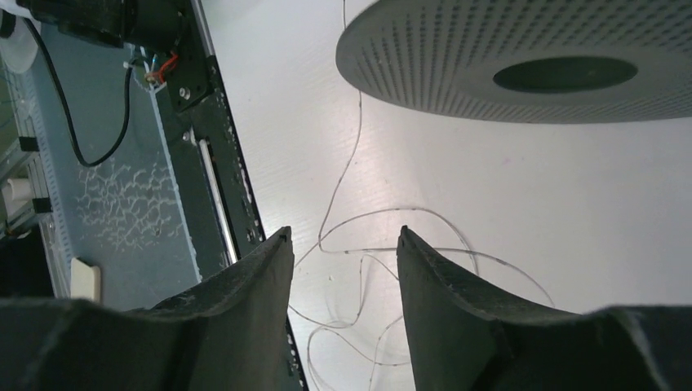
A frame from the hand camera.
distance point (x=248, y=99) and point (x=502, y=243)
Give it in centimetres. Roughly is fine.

Just about 30 cm.

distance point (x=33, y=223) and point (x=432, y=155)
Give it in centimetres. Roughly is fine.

Just about 81 cm.

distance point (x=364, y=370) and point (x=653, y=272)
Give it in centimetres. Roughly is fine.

Just about 25 cm.

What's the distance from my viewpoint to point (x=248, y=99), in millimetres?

391 mm from the camera.

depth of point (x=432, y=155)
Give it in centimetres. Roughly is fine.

Approximately 29 cm.

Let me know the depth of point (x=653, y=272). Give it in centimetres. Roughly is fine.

I'd say 23 cm.

